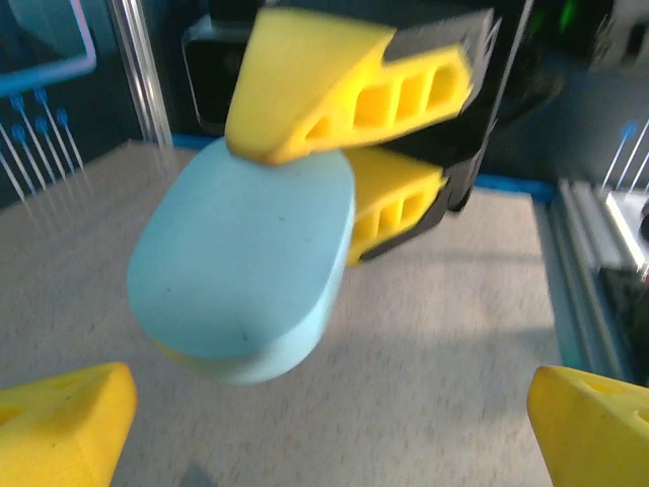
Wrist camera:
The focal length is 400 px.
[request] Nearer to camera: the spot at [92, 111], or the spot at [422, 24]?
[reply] the spot at [422, 24]
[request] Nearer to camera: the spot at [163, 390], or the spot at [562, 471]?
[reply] the spot at [562, 471]
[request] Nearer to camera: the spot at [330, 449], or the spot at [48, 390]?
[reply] the spot at [48, 390]
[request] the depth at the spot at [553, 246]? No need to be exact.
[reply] 49 cm
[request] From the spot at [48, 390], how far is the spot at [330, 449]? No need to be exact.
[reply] 24 cm
